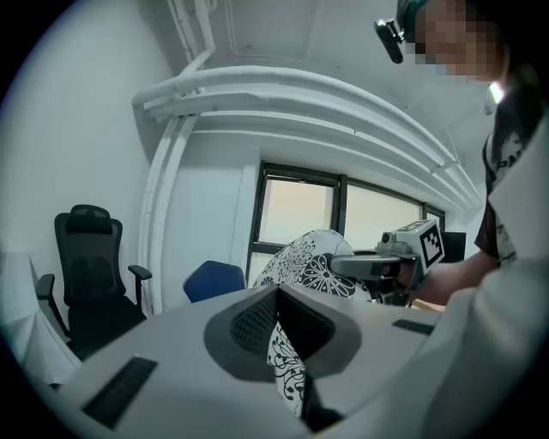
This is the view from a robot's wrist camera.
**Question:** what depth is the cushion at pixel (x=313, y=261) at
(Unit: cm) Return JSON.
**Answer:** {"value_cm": 18.6}

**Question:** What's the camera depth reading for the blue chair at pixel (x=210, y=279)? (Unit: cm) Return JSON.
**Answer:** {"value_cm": 75.1}

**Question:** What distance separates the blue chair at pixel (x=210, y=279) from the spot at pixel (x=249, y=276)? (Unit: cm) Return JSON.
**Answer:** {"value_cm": 56.4}

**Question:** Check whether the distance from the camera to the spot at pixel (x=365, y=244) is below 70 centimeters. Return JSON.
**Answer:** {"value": false}

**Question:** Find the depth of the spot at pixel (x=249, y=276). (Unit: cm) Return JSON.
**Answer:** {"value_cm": 125.6}

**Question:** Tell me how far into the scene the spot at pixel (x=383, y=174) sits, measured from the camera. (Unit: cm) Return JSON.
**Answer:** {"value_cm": 106.1}

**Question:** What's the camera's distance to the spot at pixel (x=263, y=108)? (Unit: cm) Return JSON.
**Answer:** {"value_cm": 77.8}

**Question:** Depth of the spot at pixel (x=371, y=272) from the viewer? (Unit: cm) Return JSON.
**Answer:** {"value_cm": 14.9}

